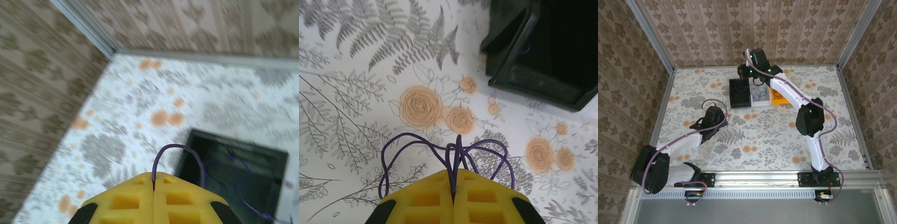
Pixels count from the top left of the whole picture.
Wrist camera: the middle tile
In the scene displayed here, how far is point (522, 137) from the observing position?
0.675 ft

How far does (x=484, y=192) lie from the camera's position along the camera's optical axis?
2.84 inches

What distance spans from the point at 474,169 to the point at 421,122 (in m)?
0.068

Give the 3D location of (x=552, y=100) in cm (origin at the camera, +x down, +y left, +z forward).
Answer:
(-1.2, -10.9, 19.2)

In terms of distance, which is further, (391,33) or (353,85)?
(391,33)

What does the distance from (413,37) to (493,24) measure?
0.097m

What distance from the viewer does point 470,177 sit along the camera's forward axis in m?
0.081

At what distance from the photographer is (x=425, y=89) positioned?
175 mm

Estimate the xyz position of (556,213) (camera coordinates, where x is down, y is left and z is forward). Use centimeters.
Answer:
(11.3, -11.9, 20.0)

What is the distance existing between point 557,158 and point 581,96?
7.9 cm

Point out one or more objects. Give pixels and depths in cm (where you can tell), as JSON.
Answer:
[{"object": "flowery table", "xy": [354, 93], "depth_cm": 15.1}, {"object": "looping purple cable", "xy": [455, 161]}, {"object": "black bin", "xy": [533, 86], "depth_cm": 18.0}]

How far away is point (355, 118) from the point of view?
14.7cm

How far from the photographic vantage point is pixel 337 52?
15.3 cm

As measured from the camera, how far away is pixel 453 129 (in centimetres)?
17.7

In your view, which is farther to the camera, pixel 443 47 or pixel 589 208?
pixel 589 208

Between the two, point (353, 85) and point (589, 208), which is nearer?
point (353, 85)

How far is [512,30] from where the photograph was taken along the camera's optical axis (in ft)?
0.527
